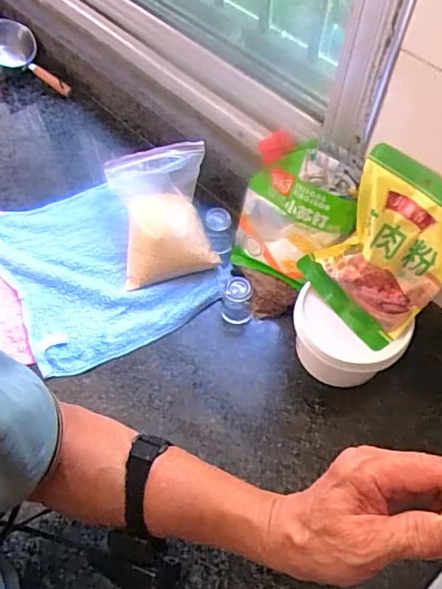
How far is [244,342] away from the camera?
26.40 inches

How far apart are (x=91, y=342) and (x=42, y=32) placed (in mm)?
603

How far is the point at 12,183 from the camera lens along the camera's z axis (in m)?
0.806

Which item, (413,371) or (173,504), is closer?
(173,504)

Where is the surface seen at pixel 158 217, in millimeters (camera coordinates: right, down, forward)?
(-86, -105, 687)

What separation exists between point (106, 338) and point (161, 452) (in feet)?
0.946

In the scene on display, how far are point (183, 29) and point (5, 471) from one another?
0.669 m

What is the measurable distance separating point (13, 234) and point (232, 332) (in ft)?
1.162

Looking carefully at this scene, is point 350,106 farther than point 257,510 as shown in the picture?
Yes

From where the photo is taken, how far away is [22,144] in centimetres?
84.0

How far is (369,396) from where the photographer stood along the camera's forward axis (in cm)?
66.6

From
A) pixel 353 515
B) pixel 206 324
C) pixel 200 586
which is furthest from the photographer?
pixel 206 324

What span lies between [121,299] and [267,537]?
414mm

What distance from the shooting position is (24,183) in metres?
0.806

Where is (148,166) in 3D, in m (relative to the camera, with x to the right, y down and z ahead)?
(-0.102, -0.180, 0.713)

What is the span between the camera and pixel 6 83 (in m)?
0.918

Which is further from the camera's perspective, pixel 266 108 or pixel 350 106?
pixel 266 108

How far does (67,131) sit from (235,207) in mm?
330

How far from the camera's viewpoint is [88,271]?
2.316 feet

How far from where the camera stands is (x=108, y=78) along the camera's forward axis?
0.831 m

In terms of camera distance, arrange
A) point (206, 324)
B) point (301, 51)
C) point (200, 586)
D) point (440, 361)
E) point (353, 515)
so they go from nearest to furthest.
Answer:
point (353, 515), point (200, 586), point (440, 361), point (206, 324), point (301, 51)

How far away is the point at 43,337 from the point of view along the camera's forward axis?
660mm

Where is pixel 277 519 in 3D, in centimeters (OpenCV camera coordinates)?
(3.7, 14.8, 33.6)
